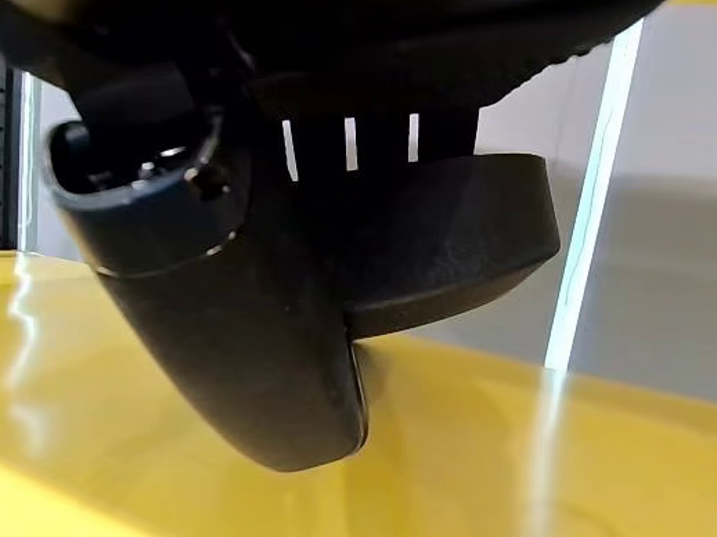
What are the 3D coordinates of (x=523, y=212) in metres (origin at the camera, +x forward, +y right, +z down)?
(0.089, 0.035, -0.012)

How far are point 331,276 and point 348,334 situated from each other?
13 mm

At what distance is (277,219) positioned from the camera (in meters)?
0.06

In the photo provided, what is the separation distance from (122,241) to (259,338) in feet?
0.07

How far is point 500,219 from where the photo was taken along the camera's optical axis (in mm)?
87

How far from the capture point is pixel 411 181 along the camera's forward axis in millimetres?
86

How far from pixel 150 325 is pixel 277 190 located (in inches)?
1.06

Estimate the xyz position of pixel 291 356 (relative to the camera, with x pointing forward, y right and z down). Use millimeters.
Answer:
(65, -11, 14)

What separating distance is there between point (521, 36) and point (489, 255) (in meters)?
0.04

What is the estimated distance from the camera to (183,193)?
49mm

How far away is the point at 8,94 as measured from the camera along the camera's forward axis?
2.169ft

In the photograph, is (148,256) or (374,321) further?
(374,321)

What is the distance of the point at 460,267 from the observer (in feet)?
0.27

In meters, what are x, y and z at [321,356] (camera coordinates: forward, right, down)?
(0.069, -0.006, 0.015)

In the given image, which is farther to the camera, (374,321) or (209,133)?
(374,321)

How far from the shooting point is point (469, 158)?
89mm

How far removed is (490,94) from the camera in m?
0.07

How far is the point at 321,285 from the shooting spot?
0.231ft

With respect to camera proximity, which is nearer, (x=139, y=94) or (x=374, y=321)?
(x=139, y=94)

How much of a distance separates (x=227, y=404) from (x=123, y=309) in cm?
2.3
